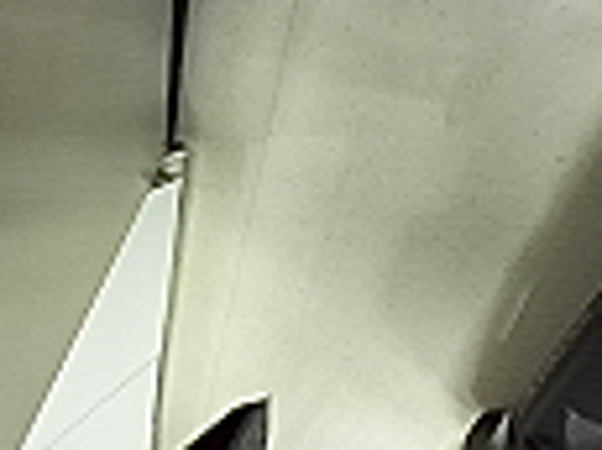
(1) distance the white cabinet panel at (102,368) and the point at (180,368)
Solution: 40.2 cm
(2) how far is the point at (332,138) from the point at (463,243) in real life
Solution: 26.7 cm
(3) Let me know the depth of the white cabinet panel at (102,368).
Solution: 90.4 cm
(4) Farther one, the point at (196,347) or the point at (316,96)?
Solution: the point at (196,347)
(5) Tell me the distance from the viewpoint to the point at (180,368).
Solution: 128.6 cm
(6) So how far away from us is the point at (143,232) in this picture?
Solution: 83.4 cm
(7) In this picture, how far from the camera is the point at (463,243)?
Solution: 71.7 cm
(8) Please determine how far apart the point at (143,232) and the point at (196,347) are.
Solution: 47.6 cm
